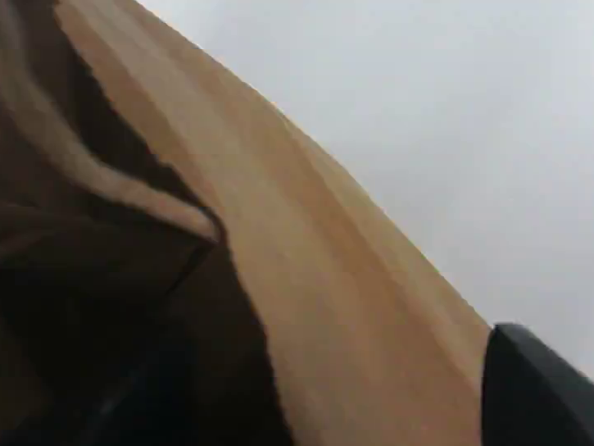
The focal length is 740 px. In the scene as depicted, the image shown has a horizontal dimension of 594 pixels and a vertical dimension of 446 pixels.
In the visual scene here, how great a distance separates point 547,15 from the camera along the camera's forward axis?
1.255 feet

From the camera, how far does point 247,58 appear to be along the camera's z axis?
453 millimetres

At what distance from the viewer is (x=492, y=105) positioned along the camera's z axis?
384mm

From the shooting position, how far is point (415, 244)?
385mm

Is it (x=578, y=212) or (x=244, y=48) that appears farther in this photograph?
(x=244, y=48)

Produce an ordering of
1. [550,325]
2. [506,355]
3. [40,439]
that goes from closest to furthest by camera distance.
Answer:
[40,439], [506,355], [550,325]

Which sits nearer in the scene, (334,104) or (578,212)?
(578,212)

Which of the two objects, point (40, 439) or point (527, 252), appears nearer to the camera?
point (40, 439)

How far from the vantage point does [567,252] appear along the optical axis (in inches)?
13.98

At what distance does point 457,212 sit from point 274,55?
15.0cm

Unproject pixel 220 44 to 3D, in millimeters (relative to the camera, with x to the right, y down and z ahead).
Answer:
(-47, -111, 462)

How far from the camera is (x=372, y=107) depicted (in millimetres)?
412

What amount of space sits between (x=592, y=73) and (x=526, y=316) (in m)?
0.127

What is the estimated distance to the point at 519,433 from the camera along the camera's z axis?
9.9 cm

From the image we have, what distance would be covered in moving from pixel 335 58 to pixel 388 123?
2.12 inches

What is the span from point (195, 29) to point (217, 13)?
0.018 m

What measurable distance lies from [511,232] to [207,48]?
221 mm

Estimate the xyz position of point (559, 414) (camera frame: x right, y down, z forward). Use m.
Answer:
(0.031, 0.022, 0.087)

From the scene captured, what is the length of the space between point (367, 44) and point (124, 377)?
353 mm

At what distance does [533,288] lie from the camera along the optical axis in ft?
1.174

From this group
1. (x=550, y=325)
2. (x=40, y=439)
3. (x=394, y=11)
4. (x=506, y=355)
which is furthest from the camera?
(x=394, y=11)

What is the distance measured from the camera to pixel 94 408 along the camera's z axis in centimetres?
8.8

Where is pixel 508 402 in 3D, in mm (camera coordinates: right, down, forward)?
(29, 25, 104)
